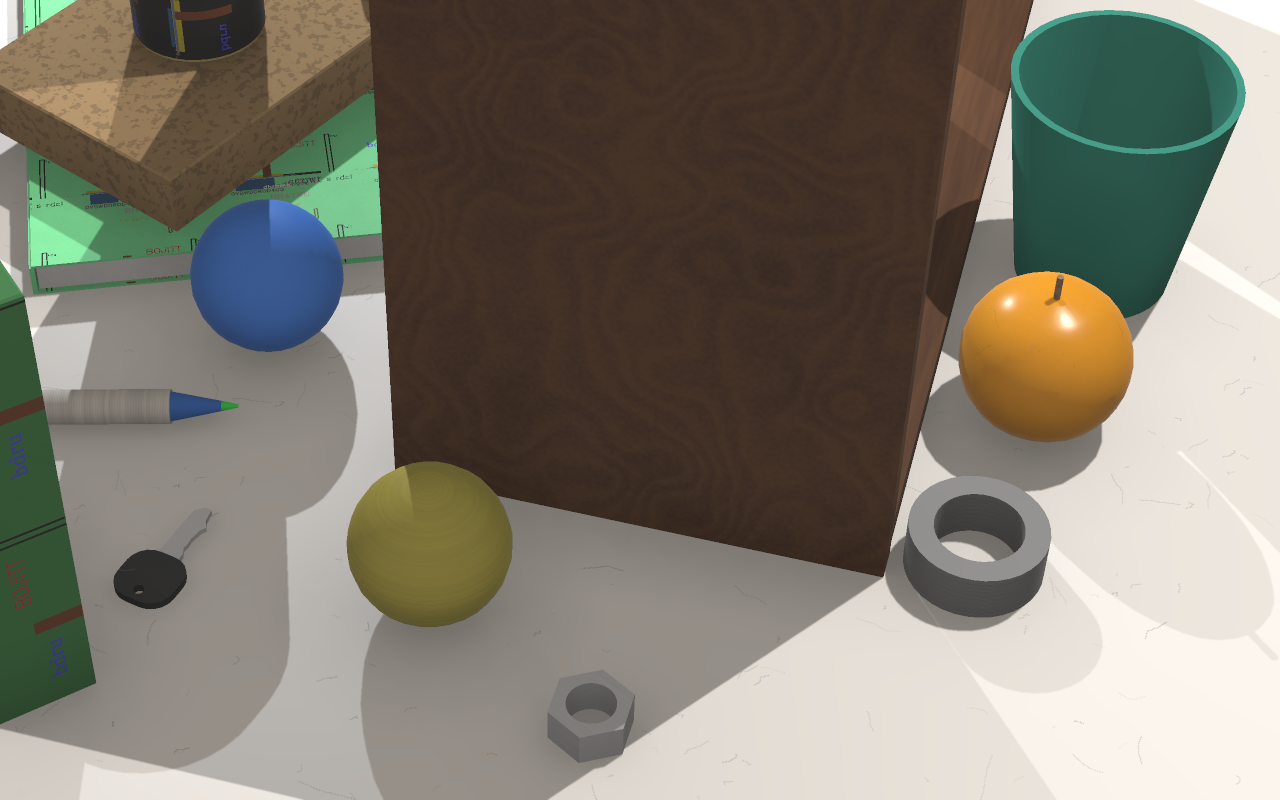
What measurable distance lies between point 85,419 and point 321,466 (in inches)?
3.48

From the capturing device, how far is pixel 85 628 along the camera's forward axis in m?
0.856

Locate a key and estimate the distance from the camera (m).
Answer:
(160, 567), 0.910 m

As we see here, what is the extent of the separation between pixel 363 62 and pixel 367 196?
0.219 feet

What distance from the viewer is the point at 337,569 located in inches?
36.07

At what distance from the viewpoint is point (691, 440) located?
0.898 m

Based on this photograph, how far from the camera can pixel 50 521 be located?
81.7cm

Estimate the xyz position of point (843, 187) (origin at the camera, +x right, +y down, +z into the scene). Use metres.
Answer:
(0.062, -0.065, 0.805)

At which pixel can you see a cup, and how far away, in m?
(1110, 190), 0.960 m

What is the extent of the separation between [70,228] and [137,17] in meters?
0.091

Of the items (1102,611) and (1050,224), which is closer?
(1102,611)

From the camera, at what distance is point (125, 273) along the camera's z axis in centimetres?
101.6

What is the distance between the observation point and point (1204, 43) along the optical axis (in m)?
0.992

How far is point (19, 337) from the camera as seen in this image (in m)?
0.762

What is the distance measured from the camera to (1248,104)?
1117 millimetres

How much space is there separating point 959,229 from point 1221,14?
0.210 m

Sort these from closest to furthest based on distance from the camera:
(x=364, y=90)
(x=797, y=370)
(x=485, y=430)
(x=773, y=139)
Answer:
(x=773, y=139) → (x=797, y=370) → (x=485, y=430) → (x=364, y=90)

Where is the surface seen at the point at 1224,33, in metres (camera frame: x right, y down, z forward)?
(0.257, -0.161, 1.153)

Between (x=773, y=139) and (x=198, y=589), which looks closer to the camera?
(x=773, y=139)
